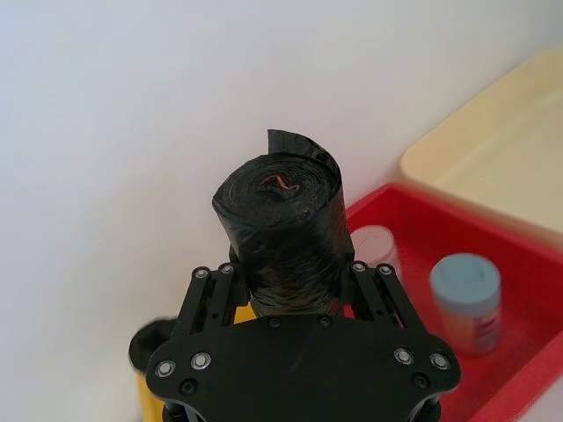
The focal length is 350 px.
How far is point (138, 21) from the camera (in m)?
0.269
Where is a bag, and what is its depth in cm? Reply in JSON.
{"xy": [281, 224], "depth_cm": 13.4}
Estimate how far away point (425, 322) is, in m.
0.341
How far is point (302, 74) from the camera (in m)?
0.361
